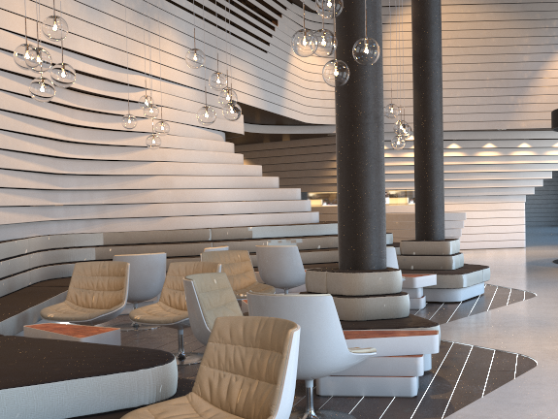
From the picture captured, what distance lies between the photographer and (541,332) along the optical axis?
7.65 metres

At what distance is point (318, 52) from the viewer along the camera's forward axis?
5.22 meters

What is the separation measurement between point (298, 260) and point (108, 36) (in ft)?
11.0

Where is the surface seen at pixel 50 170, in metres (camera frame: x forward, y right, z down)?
(9.64, -2.52, -0.43)

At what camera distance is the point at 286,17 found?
16.9 metres

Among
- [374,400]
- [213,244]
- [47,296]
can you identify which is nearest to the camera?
[374,400]

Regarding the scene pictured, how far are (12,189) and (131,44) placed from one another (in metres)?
2.67

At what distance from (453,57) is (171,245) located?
9768mm

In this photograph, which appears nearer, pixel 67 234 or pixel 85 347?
pixel 85 347

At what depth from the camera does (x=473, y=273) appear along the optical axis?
10.2 metres

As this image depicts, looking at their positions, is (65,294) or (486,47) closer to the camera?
(65,294)

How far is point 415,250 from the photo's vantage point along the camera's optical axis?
10639 millimetres

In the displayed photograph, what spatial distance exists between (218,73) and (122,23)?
3.06 metres

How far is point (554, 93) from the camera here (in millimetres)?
18373

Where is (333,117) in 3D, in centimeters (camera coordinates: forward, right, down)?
(1862, 119, -199)

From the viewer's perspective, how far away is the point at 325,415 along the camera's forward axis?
4871mm

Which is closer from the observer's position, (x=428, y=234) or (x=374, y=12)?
(x=374, y=12)

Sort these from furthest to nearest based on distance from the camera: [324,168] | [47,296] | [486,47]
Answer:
[324,168]
[486,47]
[47,296]

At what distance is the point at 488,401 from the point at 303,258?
260 inches

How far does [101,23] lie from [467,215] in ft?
40.0

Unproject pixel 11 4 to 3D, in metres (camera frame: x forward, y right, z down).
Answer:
(8.14, -2.48, -1.90)

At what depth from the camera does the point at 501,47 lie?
18.5m

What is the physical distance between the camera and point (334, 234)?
12.5 meters
